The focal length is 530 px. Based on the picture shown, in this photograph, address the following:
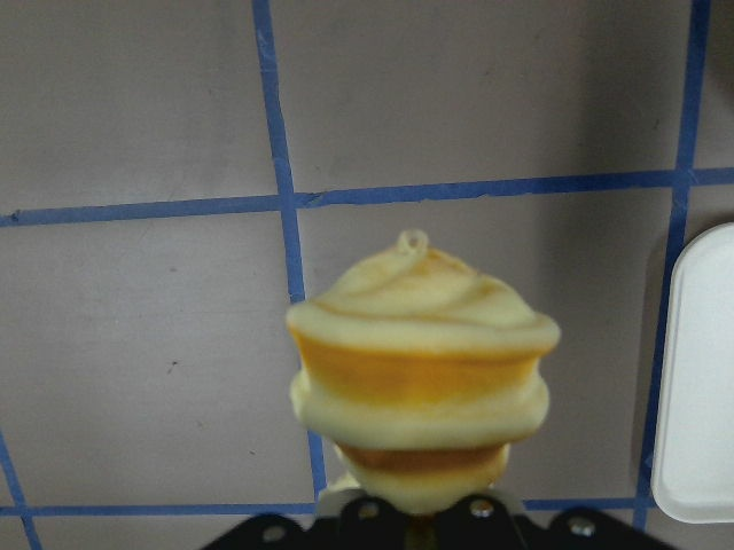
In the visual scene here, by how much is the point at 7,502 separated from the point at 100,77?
0.349 meters

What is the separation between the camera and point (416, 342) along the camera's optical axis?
0.130 meters

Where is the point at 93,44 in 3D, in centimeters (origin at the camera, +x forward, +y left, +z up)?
(30.8, 16.0, 13.4)

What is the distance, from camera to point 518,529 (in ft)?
0.358

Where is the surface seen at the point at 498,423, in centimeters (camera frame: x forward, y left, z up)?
(13.4, -3.2, -3.7)

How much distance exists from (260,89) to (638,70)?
0.214 metres

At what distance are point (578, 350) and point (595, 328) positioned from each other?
0.019 metres

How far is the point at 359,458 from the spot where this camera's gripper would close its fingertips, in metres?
0.032

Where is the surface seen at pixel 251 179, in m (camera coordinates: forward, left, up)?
(0.329, 0.073, 0.059)

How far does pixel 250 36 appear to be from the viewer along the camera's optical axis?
30.2cm

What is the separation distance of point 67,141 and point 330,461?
0.280 meters

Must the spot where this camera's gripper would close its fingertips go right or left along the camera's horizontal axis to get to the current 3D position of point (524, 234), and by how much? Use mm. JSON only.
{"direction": "right", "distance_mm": 85}

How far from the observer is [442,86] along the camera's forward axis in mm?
305

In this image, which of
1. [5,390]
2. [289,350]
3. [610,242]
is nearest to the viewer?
[610,242]

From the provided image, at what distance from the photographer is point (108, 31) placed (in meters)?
0.305

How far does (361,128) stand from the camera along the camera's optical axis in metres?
0.316

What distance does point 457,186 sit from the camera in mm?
324

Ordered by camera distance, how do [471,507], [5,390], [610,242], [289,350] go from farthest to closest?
[5,390]
[289,350]
[610,242]
[471,507]

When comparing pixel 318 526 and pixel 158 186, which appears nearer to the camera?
pixel 318 526

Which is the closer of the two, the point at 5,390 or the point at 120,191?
the point at 120,191

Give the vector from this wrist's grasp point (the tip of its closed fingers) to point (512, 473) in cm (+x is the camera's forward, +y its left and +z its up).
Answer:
(23.1, -9.3, -8.8)

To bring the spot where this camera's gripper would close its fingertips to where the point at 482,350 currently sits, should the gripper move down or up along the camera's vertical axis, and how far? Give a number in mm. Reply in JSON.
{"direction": "up", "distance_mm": 39}

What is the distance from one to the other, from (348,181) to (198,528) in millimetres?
304

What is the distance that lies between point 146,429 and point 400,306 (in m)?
0.328

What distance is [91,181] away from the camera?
335 millimetres

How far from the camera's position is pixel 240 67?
30.8 cm

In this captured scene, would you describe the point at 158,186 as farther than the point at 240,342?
No
